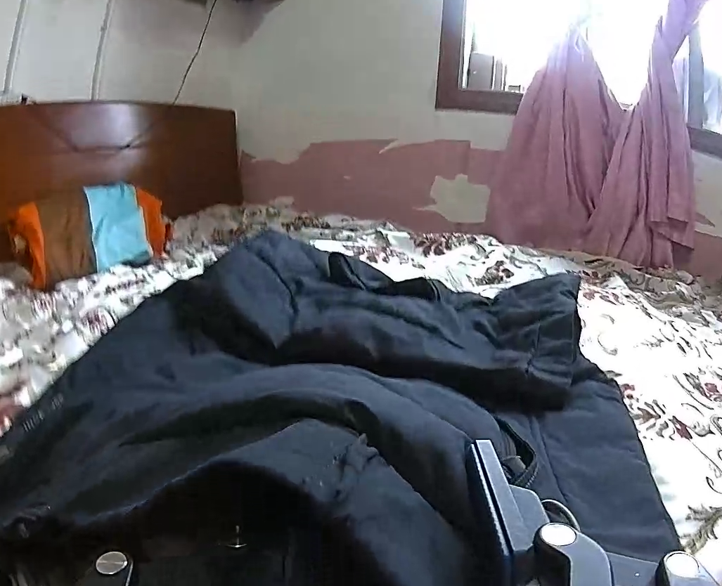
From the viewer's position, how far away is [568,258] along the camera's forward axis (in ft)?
3.798

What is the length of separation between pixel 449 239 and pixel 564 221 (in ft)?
1.310

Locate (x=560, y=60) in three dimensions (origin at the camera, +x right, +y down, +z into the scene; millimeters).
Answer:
(619, -777, 1146)

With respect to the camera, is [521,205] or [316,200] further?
[316,200]

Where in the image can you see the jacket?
[319,376]

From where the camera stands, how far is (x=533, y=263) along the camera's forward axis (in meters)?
1.022

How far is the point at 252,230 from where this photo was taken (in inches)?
57.28

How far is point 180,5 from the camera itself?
4.534 feet

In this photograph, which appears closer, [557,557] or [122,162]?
[557,557]

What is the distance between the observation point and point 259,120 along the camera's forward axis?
1773 mm

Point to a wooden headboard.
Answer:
(38, 151)

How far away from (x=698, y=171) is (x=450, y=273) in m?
0.925

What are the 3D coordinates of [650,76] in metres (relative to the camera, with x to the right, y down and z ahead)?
(0.890, -0.730, 1.022)

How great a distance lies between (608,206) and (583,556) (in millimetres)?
1321

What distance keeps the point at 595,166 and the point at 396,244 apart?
66.4cm

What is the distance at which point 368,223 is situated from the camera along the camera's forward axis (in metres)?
1.351

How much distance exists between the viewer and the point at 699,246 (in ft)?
3.398

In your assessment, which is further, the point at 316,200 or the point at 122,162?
the point at 316,200

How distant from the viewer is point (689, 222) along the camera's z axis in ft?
3.329
